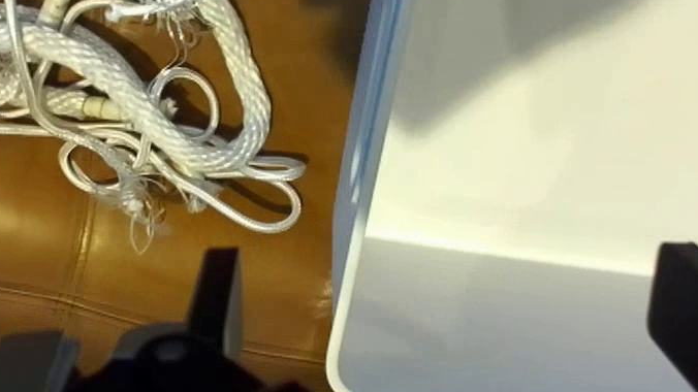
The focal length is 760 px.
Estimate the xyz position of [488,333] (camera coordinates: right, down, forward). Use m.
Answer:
(0.081, 0.081, 0.447)

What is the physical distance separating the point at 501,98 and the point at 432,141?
0.050 meters

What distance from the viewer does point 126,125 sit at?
493 millimetres

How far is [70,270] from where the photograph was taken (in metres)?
0.537

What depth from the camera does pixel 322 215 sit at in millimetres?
516

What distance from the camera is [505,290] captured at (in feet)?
1.618

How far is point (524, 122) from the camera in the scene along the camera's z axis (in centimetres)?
48.1

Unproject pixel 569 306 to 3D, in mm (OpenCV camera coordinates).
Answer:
(140, 71, 490)

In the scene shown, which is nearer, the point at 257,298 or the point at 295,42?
the point at 295,42

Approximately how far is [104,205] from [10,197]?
67 mm

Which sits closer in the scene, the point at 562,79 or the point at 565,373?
the point at 565,373

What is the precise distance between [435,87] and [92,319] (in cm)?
29.1

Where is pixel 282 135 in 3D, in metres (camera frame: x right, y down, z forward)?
(-0.045, -0.040, 0.502)

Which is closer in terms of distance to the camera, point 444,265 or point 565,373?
point 565,373

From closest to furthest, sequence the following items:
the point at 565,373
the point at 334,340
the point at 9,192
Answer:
the point at 334,340, the point at 565,373, the point at 9,192

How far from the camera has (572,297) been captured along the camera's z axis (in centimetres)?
50.3

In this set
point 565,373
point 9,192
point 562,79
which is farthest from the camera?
point 9,192

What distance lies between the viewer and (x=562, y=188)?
49.8 centimetres

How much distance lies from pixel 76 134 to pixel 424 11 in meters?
0.239

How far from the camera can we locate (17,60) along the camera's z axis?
45.1 centimetres

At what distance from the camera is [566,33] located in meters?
0.461

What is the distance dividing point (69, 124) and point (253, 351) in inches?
7.92

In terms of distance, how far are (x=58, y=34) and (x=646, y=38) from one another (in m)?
0.353
